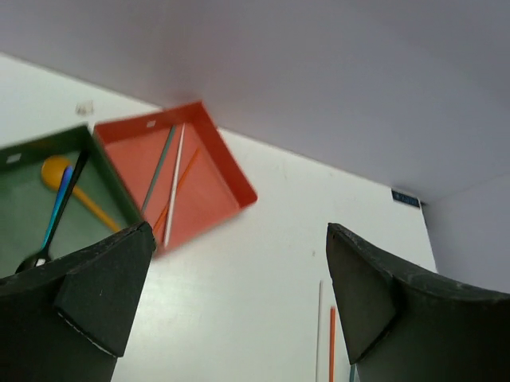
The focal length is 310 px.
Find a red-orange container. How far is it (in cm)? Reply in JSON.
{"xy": [215, 190], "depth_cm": 54.6}
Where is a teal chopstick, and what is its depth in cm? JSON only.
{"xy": [172, 129], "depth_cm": 54.7}
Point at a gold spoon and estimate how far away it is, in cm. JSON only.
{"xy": [53, 166], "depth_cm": 42.2}
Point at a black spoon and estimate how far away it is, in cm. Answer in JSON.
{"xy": [34, 258], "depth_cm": 37.1}
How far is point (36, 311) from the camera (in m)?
0.071
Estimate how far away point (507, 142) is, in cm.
63.5
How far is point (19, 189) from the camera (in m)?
0.403
